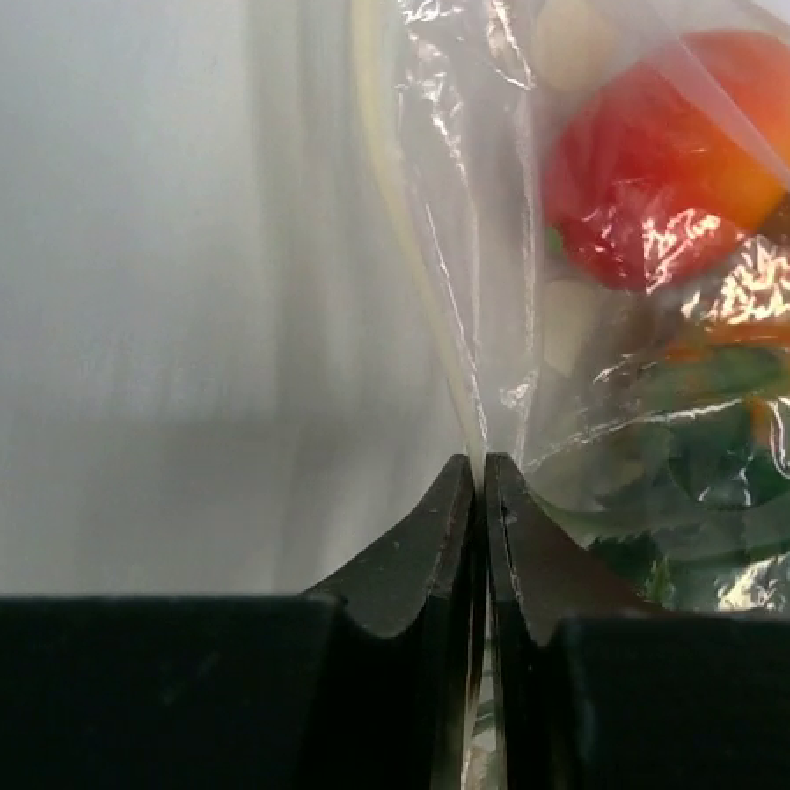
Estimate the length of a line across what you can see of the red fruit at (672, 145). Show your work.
Real span ≈ 5.4 cm
Endpoints: (610, 83), (756, 228)
Span in the image = √((756 - 610)² + (228 - 83)²) = 206 px
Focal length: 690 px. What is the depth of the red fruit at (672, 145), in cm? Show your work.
Distance = focal length × real span / span in the image = 690 × 5.4 / 206 = 18.1 cm
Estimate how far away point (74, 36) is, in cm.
11.1
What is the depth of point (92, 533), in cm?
11.7
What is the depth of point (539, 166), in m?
0.182
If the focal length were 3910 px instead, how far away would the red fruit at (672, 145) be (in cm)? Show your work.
Distance = focal length × real span / span in the image = 3910 × 5.4 / 206 = 102.5 cm
